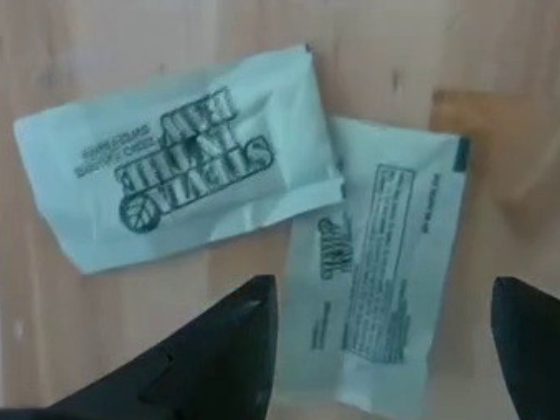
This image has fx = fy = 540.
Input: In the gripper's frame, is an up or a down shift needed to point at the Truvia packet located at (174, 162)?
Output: up
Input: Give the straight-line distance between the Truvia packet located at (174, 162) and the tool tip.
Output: 5.1 cm
